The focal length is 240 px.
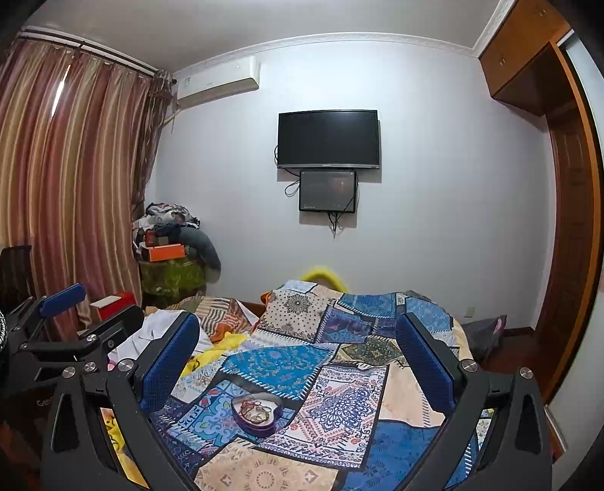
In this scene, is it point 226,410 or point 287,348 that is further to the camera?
point 287,348

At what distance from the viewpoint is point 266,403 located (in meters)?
0.395

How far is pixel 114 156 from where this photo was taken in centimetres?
141.4

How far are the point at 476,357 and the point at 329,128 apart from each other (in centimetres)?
197.0

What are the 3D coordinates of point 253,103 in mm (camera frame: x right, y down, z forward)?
(-403, -1203, 1710)

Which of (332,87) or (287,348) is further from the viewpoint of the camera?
(332,87)

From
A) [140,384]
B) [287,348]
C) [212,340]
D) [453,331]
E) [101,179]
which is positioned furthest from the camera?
[101,179]

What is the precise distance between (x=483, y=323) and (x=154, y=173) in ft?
10.757

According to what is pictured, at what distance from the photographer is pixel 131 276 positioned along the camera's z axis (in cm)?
156.3

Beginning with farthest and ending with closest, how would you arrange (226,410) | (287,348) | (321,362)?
(287,348) → (321,362) → (226,410)

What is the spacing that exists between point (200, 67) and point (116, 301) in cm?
230.7

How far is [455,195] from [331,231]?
98.4 cm

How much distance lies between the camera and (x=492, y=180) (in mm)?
1328

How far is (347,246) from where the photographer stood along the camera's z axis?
1692 millimetres

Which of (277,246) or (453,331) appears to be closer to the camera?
(453,331)

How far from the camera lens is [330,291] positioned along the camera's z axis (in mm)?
1116

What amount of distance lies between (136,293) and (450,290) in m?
2.531

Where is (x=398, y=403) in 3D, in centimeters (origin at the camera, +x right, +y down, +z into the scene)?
(19.4, 31.0, 36.1)

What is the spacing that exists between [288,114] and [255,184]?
61.5 centimetres

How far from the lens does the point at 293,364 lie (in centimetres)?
55.6

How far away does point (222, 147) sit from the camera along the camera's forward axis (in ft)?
6.001

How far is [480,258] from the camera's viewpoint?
143.8cm

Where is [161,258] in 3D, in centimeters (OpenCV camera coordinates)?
(-101.4, 8.9, 149.7)
